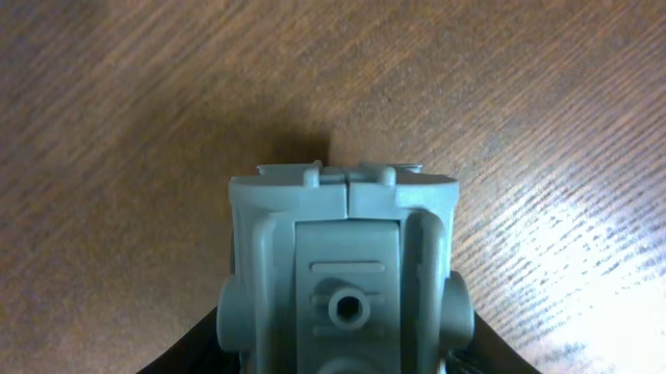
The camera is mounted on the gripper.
measured distance pixel <47, 237> to pixel <83, 172> (mm): 28
pixel <47, 237>/pixel <253, 336> closer to camera: pixel <253, 336>
pixel <621, 159> camera distance (mm): 125
lens-to-pixel <83, 172> distance (mm): 121
pixel <379, 85> depth value (mm): 120
